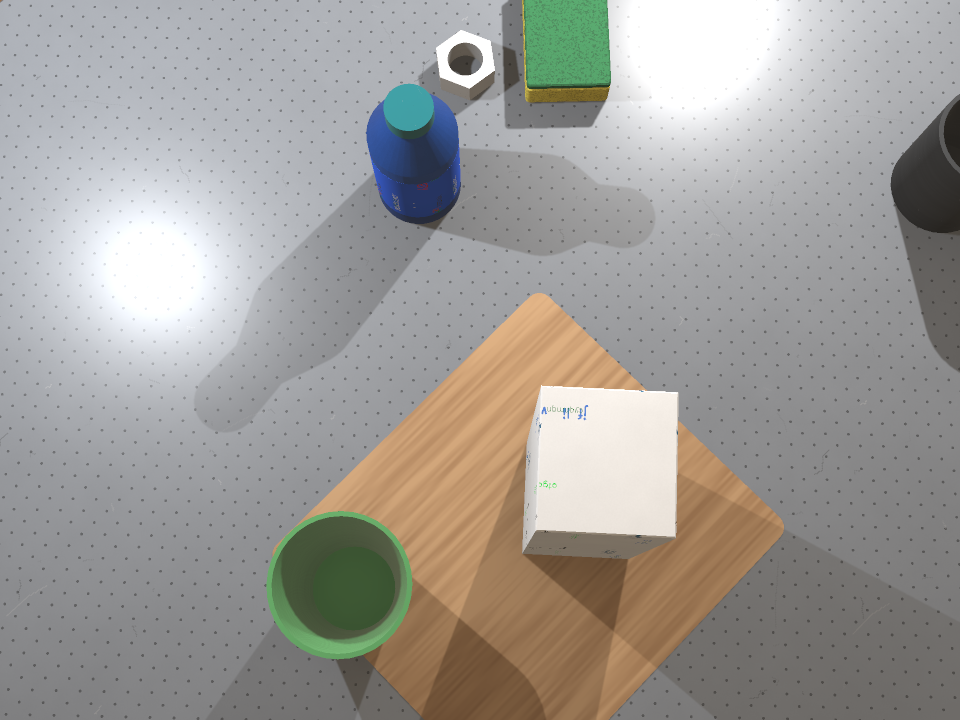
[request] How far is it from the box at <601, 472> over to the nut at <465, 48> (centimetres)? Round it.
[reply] 38
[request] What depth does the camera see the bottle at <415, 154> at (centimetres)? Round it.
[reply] 76
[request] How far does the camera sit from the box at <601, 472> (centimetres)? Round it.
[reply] 63
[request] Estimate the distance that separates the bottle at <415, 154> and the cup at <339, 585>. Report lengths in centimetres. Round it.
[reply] 28
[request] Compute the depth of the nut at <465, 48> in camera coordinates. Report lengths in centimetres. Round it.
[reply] 88
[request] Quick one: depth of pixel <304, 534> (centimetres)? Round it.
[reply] 75
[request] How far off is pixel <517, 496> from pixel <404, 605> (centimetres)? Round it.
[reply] 13
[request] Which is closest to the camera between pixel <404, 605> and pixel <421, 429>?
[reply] pixel <404, 605>
